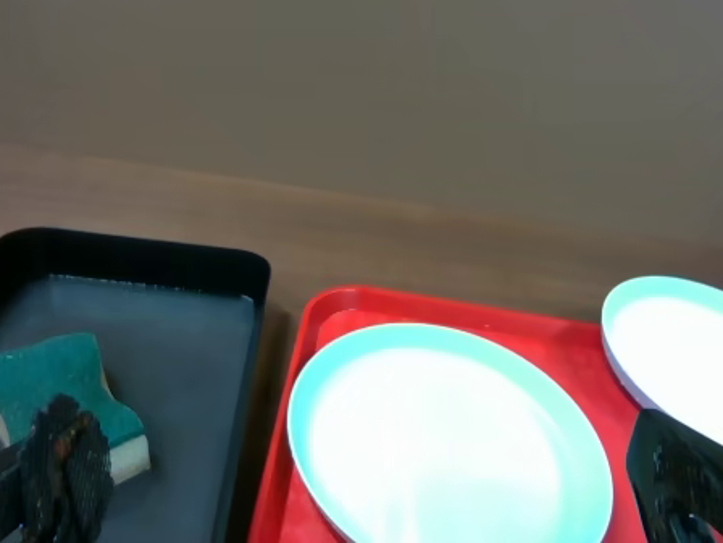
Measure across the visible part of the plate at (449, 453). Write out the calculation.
Actual size ≈ 18.2 cm
Edges: (289, 433), (596, 433)
Size in pixels = 596 − 289 = 307 px
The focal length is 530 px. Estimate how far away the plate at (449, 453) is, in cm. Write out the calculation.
Distance = focal length × actual size ÷ size in pixels = 530 × 18.2 ÷ 307 = 31.4 cm
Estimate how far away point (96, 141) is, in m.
0.564
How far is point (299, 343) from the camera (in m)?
0.347
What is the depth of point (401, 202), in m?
0.609
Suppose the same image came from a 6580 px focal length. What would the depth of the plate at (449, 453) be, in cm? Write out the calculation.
Distance = focal length × actual size ÷ size in pixels = 6580 × 18.2 ÷ 307 = 390.1 cm
